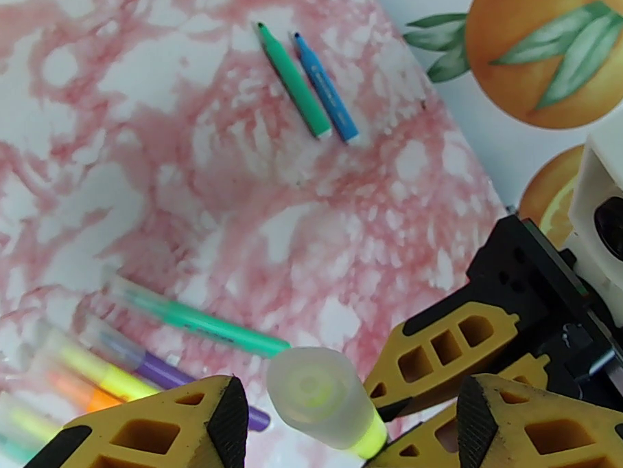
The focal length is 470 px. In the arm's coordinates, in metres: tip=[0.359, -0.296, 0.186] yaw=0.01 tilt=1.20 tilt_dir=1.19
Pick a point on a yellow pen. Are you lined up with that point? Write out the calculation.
Yellow pen: pixel (55, 343)
Going straight down, the gripper lands at: (97, 386)
Gap right in the image ≈ -0.024 m
Gap up in the image ≈ 0.018 m
Image right, in the arm's axes = (cos(yaw), sin(yaw)) = (cos(0.01), sin(0.01)) = (1.000, 0.010)
Image up, in the arm's axes = (-sin(yaw), cos(yaw)) = (-0.010, 1.000)
Move = gap right × image right + gap up × image up = -0.024 × (1.000, 0.010) + 0.018 × (-0.010, 1.000) = (-0.024, 0.018) m
Goal = tip + move = (0.359, -0.296) + (-0.024, 0.018) = (0.335, -0.278) m
Distance to move = √((-0.024)² + 0.018²) = 0.030 m
Lined up (within 0.02 m)? 0.030 ≥ 0.02, so no
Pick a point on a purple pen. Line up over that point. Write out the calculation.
Purple pen: pixel (97, 336)
Going straight down, the gripper lands at: (97, 386)
Gap right in the image ≈ -0.001 m
Gap up in the image ≈ 0.028 m
Image right, in the arm's axes = (cos(yaw), sin(yaw)) = (cos(0.01), sin(0.01)) = (1.000, 0.010)
Image up, in the arm's axes = (-sin(yaw), cos(yaw)) = (-0.010, 1.000)
Move = gap right × image right + gap up × image up = -0.001 × (1.000, 0.010) + 0.028 × (-0.010, 1.000) = (-0.001, 0.028) m
Goal = tip + move = (0.359, -0.296) + (-0.001, 0.028) = (0.358, -0.268) m
Distance to move = √((-0.001)² + 0.028²) = 0.028 m
Already lined up (within 0.02 m)? 0.028 ≥ 0.02, so no
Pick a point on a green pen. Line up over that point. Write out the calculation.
Green pen: pixel (308, 106)
Going straight down, the gripper lands at: (97, 386)
Gap right in the image ≈ 0.138 m
Gap up in the image ≈ 0.255 m
Image right, in the arm's axes = (cos(yaw), sin(yaw)) = (cos(0.01), sin(0.01)) = (1.000, 0.010)
Image up, in the arm's axes = (-sin(yaw), cos(yaw)) = (-0.010, 1.000)
Move = gap right × image right + gap up × image up = 0.138 × (1.000, 0.010) + 0.255 × (-0.010, 1.000) = (0.135, 0.256) m
Goal = tip + move = (0.359, -0.296) + (0.135, 0.256) = (0.494, -0.040) m
Distance to move = √(0.135² + 0.256²) = 0.289 m
Already lined up (within 0.02 m)? 0.289 ≥ 0.02, so no
